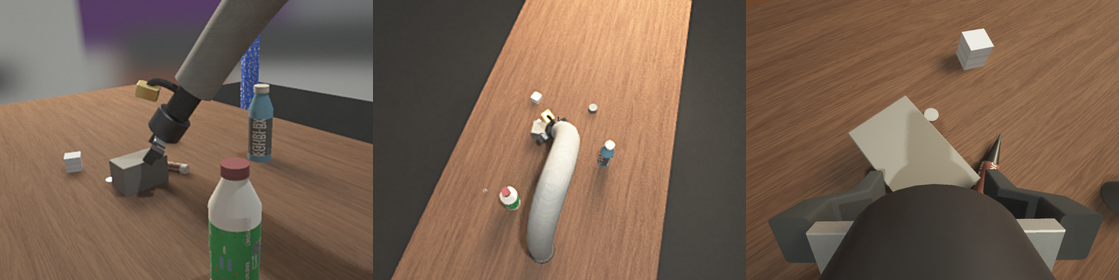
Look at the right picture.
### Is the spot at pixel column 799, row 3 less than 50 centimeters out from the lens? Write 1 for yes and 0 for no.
1

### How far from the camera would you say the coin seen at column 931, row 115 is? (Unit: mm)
183 millimeters

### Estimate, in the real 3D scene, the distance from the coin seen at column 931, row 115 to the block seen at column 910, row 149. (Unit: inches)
3.2 inches

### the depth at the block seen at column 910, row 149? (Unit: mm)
113 millimeters

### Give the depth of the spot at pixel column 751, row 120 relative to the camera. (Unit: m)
0.165 meters

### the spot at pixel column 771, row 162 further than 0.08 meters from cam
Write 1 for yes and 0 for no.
1

